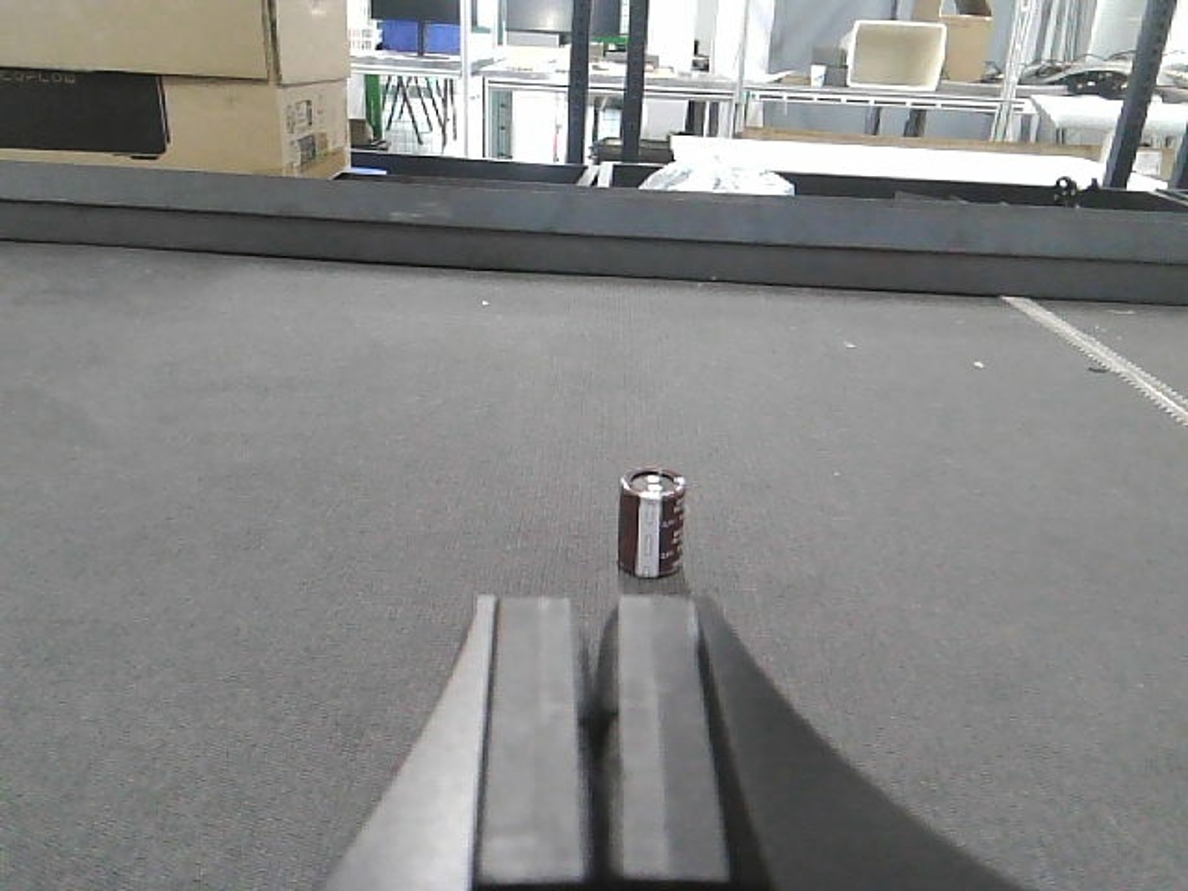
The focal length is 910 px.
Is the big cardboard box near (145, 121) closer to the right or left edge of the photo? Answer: left
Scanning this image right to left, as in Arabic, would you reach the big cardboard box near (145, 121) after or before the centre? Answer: after
